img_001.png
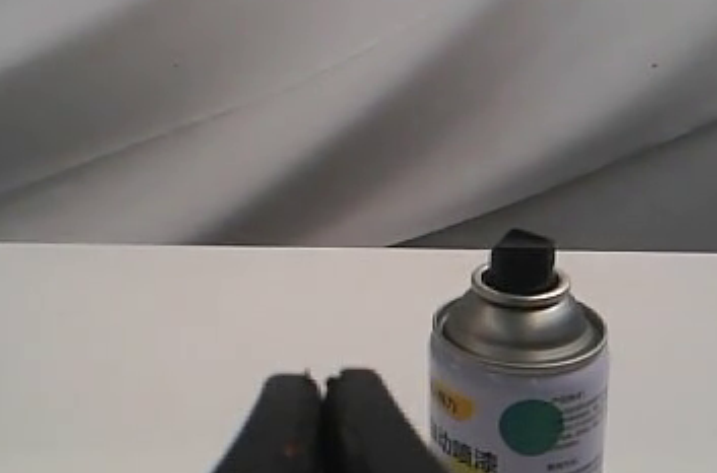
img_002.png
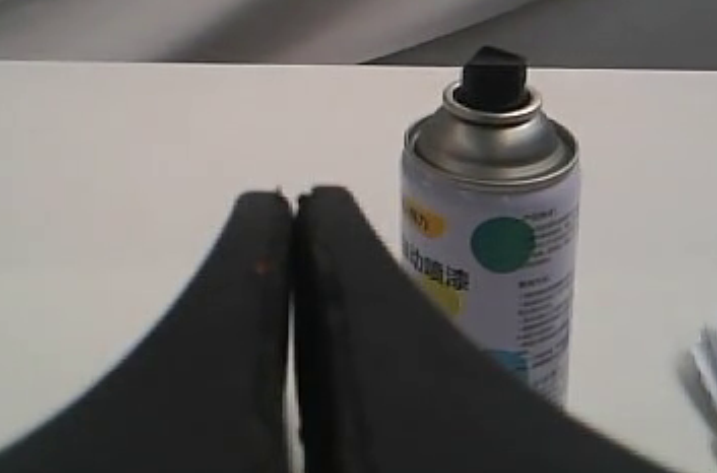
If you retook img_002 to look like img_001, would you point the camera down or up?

up

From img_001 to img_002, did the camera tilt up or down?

down

